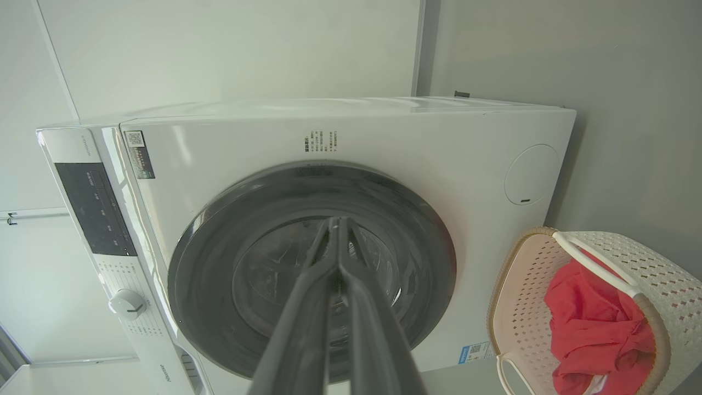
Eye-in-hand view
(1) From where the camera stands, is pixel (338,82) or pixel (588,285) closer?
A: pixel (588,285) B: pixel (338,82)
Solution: A
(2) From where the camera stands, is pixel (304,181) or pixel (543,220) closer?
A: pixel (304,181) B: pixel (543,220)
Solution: A
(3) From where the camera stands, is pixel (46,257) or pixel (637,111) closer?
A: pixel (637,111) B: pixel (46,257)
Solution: A
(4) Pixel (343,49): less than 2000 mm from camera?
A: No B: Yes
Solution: B
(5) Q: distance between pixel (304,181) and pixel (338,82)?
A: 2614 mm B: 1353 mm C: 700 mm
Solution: C
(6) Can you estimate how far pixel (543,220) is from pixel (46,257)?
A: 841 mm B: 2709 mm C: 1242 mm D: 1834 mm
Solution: D
